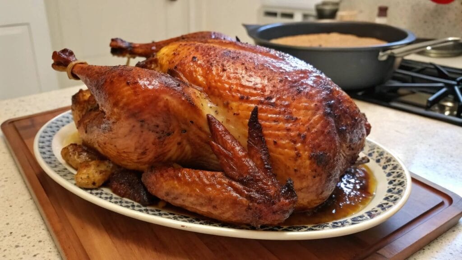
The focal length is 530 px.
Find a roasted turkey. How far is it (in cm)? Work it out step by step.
Pixel: (216, 141)
Edges: (55, 69), (355, 156)
Apparent size = √((355 - 55)² + (156 - 69)²) = 312 px
Actual size ≈ 35.4 cm
Distance = focal length · actual size / apparent size = 530 · 35.4 / 312 = 60.1 cm
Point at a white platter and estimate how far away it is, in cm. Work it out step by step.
Pixel: (114, 202)
Edges: (39, 164), (399, 208)
Apparent size = √((399 - 39)² + (208 - 164)²) = 363 px
Actual size ≈ 40.9 cm
Distance = focal length · actual size / apparent size = 530 · 40.9 / 363 = 59.7 cm
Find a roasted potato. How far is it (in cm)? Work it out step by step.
Pixel: (94, 173)
Edges: (75, 180), (116, 165)
Apparent size = √((116 - 75)² + (180 - 165)²) = 44 px
Actual size ≈ 5.2 cm
Distance = focal length · actual size / apparent size = 530 · 5.2 / 44 = 62.6 cm
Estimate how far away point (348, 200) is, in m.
0.636
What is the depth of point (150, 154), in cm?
61.2
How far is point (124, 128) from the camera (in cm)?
60.4
